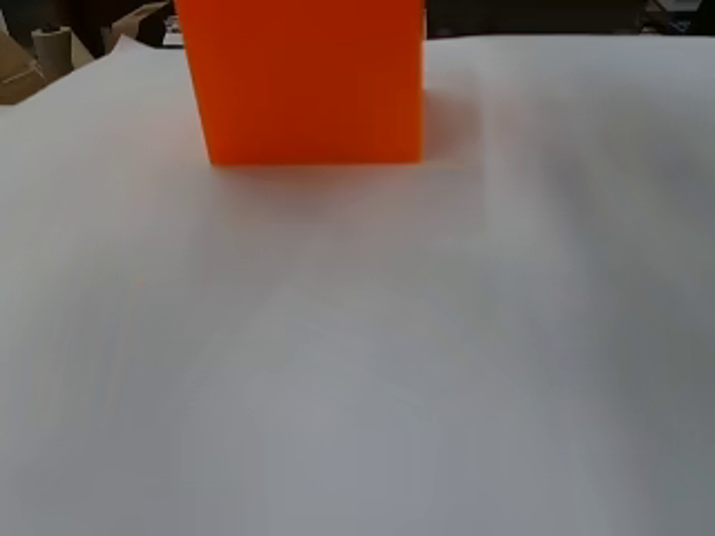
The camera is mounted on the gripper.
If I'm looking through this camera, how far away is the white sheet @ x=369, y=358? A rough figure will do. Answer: Somewhere near 11 centimetres.
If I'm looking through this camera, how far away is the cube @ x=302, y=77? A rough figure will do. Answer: Somewhere near 15 centimetres.
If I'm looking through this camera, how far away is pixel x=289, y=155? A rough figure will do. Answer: Somewhere near 17 centimetres.
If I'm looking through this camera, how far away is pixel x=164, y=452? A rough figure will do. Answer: Somewhere near 10 centimetres.
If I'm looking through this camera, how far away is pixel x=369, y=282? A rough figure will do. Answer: Somewhere near 13 centimetres.
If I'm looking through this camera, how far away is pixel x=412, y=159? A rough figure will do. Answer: Somewhere near 17 centimetres.
